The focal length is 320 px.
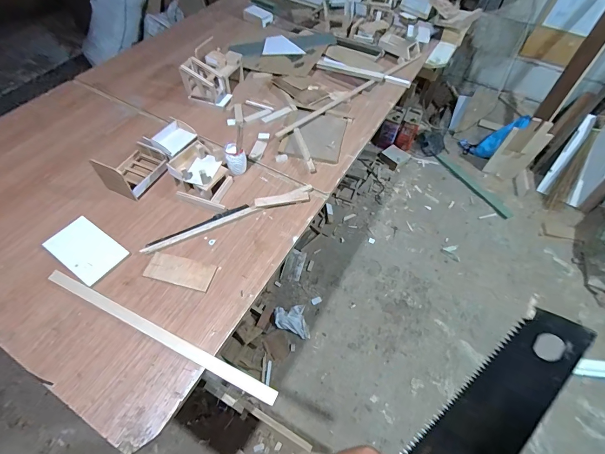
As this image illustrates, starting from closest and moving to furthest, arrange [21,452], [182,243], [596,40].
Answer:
[182,243], [21,452], [596,40]

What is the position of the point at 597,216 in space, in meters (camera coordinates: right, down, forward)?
(1.740, -0.064, 1.863)

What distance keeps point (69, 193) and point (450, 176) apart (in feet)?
6.600

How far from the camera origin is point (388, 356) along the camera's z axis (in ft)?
4.660

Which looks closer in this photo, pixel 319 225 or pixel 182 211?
pixel 182 211

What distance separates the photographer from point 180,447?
1194 mm

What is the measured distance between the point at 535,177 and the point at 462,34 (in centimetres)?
104.8

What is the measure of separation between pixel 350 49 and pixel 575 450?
191.5 centimetres

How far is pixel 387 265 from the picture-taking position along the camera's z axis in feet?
5.537

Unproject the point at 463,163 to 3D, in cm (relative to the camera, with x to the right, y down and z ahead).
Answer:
(106.5, -42.0, 208.9)

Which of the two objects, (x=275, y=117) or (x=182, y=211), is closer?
(x=182, y=211)

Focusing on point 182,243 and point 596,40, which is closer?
point 182,243

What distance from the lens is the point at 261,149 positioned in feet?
3.643

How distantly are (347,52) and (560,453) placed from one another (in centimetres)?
187.7

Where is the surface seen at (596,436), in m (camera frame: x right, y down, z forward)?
(1.166, 0.830, 1.253)

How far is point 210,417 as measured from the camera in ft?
4.053

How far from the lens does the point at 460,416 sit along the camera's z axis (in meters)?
0.252

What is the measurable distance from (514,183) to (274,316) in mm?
1710

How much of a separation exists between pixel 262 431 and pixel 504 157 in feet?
6.521

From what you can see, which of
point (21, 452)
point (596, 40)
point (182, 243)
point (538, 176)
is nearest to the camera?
point (182, 243)

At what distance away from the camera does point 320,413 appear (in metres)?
1.302

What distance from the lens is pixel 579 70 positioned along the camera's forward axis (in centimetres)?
168.3

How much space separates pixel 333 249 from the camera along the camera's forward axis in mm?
1723
